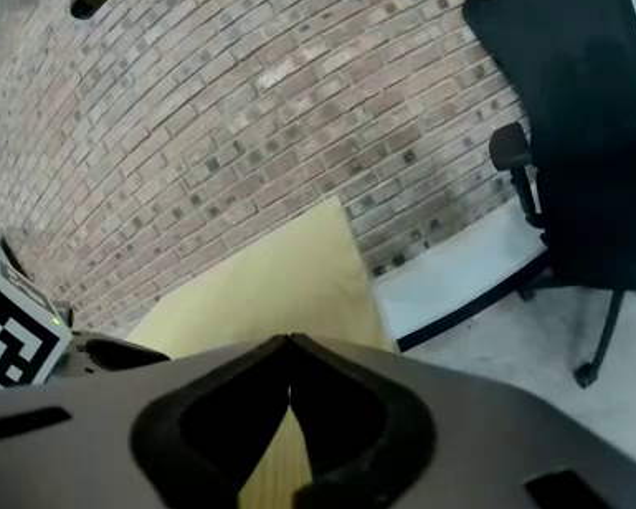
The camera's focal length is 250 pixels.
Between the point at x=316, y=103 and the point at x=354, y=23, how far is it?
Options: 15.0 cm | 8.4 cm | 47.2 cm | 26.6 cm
26.6 cm
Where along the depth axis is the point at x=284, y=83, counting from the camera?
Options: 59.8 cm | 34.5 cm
59.8 cm
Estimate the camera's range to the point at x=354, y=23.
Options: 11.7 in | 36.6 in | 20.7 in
20.7 in
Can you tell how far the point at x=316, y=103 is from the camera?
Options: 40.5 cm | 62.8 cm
62.8 cm
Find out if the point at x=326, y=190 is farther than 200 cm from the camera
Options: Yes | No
No
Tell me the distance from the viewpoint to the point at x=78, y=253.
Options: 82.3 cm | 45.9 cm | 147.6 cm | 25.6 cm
82.3 cm
